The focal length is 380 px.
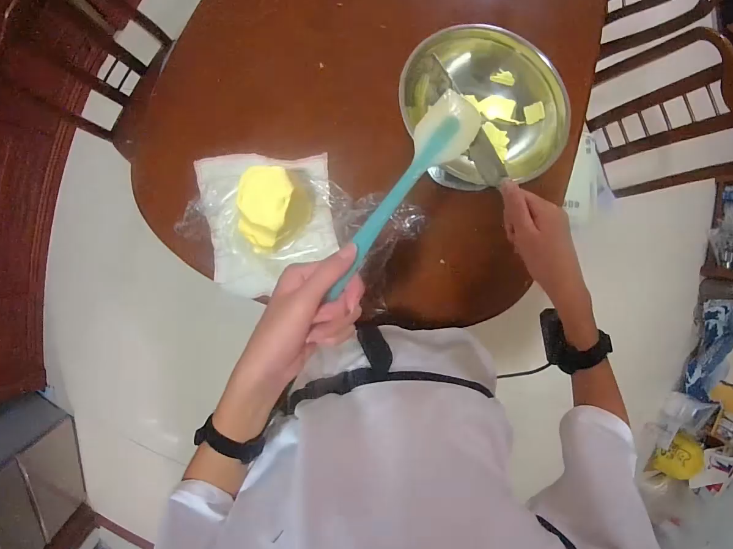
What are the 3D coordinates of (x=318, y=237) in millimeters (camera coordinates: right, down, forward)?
(-78, -59, 603)

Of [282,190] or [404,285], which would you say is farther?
[404,285]

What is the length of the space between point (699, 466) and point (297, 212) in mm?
2095

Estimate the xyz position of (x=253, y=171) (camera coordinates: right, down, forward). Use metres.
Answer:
(-0.171, -0.150, 0.528)

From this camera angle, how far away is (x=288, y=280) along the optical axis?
0.310 meters

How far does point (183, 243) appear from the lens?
615 mm

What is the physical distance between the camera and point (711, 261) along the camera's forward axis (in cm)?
125.4

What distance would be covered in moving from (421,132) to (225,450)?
0.347 metres

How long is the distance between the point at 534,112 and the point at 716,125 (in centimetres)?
45.3

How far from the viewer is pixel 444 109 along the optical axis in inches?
13.31

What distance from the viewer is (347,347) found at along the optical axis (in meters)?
0.502

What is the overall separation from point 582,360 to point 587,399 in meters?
0.051

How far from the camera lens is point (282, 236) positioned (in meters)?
0.566

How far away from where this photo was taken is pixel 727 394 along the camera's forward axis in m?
1.010

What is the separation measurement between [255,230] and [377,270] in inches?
8.05

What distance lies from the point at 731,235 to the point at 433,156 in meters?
1.856

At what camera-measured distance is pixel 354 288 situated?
0.315 metres

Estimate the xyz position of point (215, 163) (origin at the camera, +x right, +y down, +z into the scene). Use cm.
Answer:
(-26.8, -18.8, 59.6)

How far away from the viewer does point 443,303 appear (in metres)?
0.625
